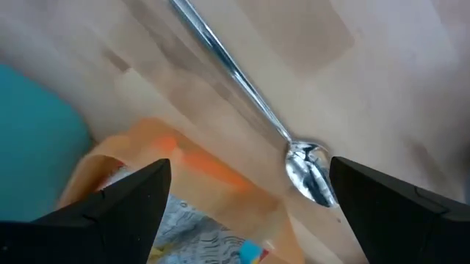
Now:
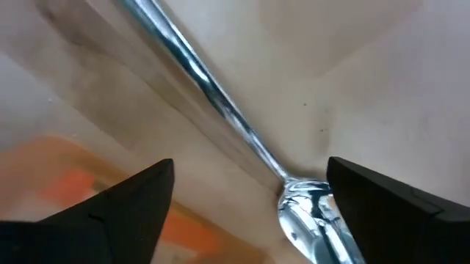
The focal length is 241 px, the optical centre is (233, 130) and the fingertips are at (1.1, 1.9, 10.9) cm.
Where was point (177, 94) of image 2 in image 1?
[228, 92]
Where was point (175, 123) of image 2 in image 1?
[225, 108]
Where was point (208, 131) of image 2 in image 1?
[245, 114]
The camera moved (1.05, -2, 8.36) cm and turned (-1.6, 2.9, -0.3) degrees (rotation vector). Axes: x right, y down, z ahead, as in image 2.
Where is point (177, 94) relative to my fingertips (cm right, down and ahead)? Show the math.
In image 1: (228, 92)
Lens distortion: small
Corrected for the turn = (228, 92) rotated by (1.6, -2.9, 0.3) degrees = (216, 85)
Shift in x = 216 - 177 = 39 px
Pixels from centre = 216 - 233 = -17 px
Depth = (focal length * move right - pixels from centre * move ahead) / shift = (241 * 1.05 - (-17) * 8.36) / 39 = (253.05 - (-142.12)) / 39 = 395.17 / 39 = 10.1 cm
Right of the camera = (x - centre x) * depth / focal length = (177 - 233) * 10.1 / 241 = -2.3 cm
Down from the camera = (y - centre y) * depth / focal length = (94 - 130) * 10.1 / 241 = -1.5 cm
Offset = (right, down, depth) - fingertips = (-2.3, -1.5, 10.1) - (1.1, 1.9, 10.9) = (-3.4, -3.4, -0.8) cm
Is that point where the fingertips would close? no
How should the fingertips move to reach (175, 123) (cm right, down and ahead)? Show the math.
In image 1: (225, 108)
Lens distortion: small
Corrected for the turn = (225, 108) rotated by (1.6, -2.9, 0.3) degrees = (213, 101)
Shift in x = 213 - 175 = 38 px
Pixels from centre = 213 - 233 = -20 px
Depth = (focal length * move right - pixels from centre * move ahead) / shift = (241 * 1.05 - (-20) * 8.36) / 38 = (253.05 - (-167.2)) / 38 = 420.25 / 38 = 11.1 cm
Right of the camera = (x - centre x) * depth / focal length = (175 - 233) * 11.1 / 241 = -2.7 cm
Down from the camera = (y - centre y) * depth / focal length = (123 - 130) * 11.1 / 241 = -0.3 cm
Offset = (right, down, depth) - fingertips = (-2.7, -0.3, 11.1) - (1.1, 1.9, 10.9) = (-3.8, -2.2, 0.2) cm
Is that point where the fingertips would close? no
